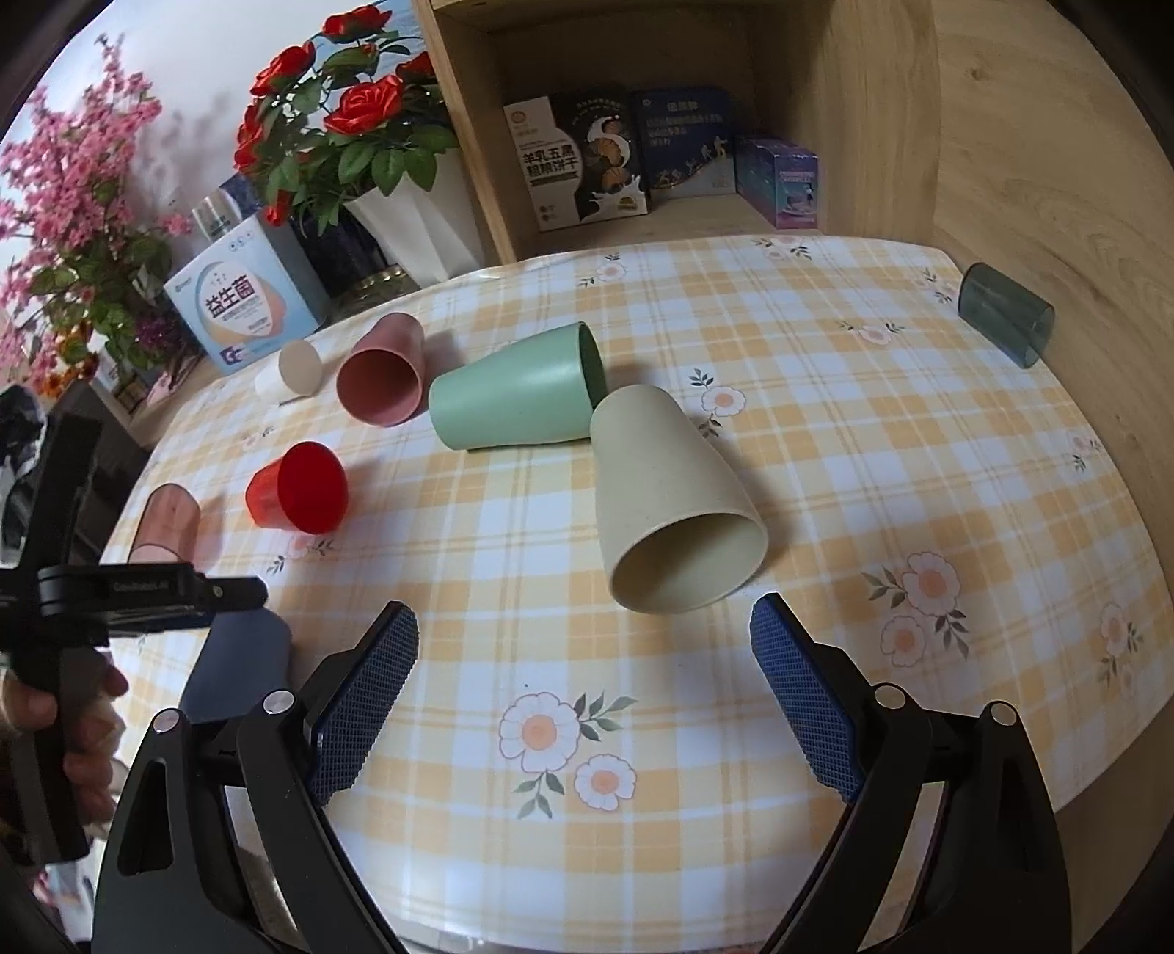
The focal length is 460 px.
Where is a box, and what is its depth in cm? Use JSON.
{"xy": [577, 140], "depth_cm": 51.9}
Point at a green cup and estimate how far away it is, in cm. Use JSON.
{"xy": [540, 389], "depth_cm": 25.6}
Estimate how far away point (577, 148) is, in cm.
52.9
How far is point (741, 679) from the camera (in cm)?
18.7
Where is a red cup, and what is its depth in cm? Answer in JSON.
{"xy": [299, 492], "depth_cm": 27.9}
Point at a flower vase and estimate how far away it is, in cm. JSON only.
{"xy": [422, 230], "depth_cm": 44.6}
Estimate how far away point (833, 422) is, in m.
0.266
